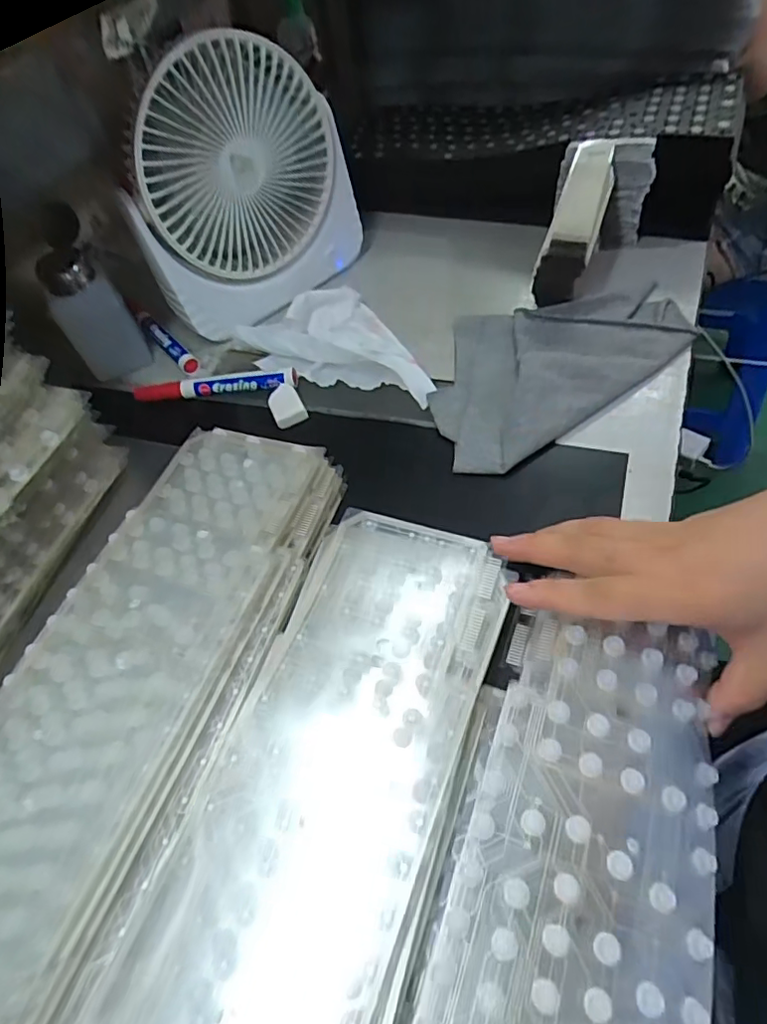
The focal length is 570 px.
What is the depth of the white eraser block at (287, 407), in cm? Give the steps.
Edges: (279, 385), (298, 424)
True span across the line of sight ≈ 3.5 cm
Apparent span = √((298 - 279)² + (424 - 385)²) = 43 px
Depth = focal length × true span / apparent span = 570 × 3.5 / 43 = 46.4 cm
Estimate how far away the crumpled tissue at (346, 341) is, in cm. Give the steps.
Edges: (234, 341), (435, 385)
True span across the line of sight ≈ 17.2 cm
Apparent span = √((435 - 234)² + (385 - 341)²) = 206 px
Depth = focal length × true span / apparent span = 570 × 17.2 / 206 = 47.6 cm
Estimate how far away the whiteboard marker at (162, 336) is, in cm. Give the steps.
Edges: (124, 299), (198, 370)
True span across the line of sight ≈ 9.7 cm
Apparent span = √((198 - 124)² + (370 - 299)²) = 103 px
Depth = focal length × true span / apparent span = 570 × 9.7 / 103 = 53.7 cm
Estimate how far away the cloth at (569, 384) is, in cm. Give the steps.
Edges: (452, 471), (686, 319)
True span across the line of sight ≈ 20.8 cm
Apparent span = √((686 - 452)² + (471 - 319)²) = 279 px
Depth = focal length × true span / apparent span = 570 × 20.8 / 279 = 42.5 cm
